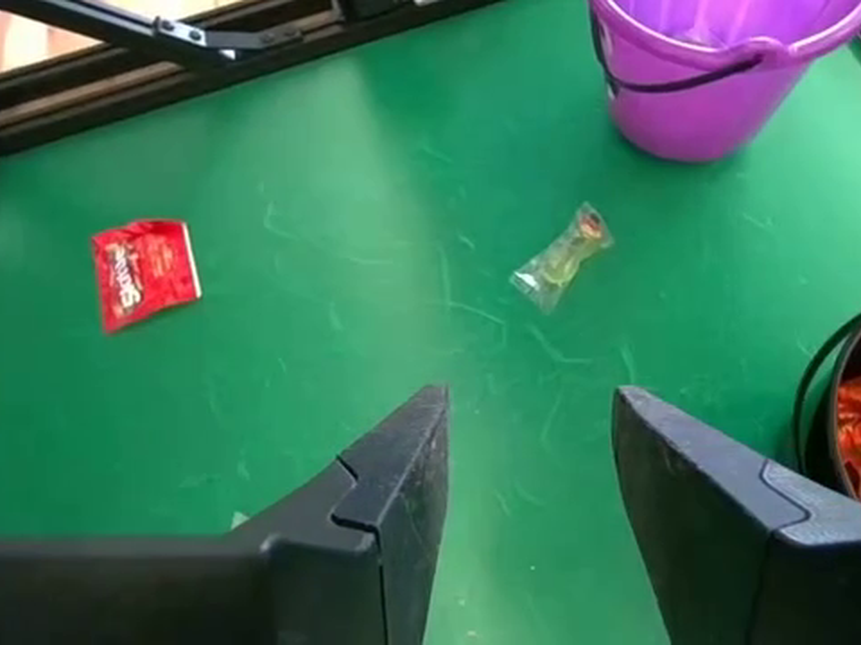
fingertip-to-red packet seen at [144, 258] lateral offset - left by 27.0 centimetres
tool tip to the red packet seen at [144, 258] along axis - 32.8 centimetres
